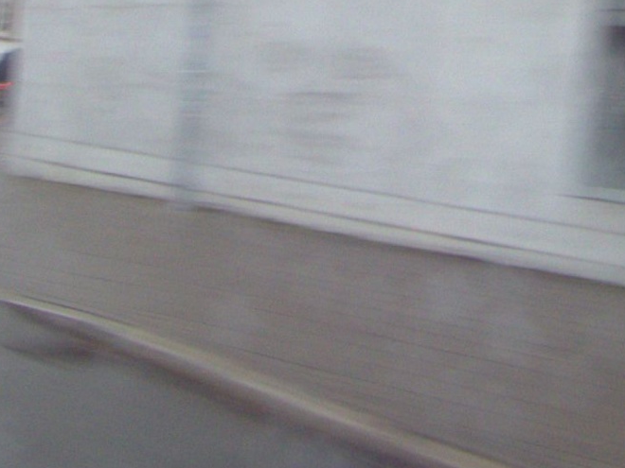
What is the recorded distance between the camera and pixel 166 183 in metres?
11.4

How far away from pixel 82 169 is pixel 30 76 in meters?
1.51

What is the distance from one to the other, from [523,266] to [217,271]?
3135 millimetres

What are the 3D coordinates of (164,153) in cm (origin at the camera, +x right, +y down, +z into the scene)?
(-178, -96, 1133)

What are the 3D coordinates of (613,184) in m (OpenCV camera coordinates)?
(3.03, -0.48, 9.26)

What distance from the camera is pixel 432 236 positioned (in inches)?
381

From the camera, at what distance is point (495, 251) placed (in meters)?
9.32

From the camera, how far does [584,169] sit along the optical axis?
897cm

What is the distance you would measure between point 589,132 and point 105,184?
600 centimetres

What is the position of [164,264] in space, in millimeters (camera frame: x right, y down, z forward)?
(-1259, 232, 8162)

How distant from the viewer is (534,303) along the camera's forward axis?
7787 millimetres

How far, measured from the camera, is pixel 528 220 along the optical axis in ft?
30.0

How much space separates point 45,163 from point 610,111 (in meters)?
7.17

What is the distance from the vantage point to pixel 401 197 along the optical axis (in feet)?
32.2

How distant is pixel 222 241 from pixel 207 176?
1.73 metres

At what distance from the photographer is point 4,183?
1193cm

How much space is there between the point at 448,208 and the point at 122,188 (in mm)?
4307

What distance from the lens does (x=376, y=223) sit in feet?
32.7
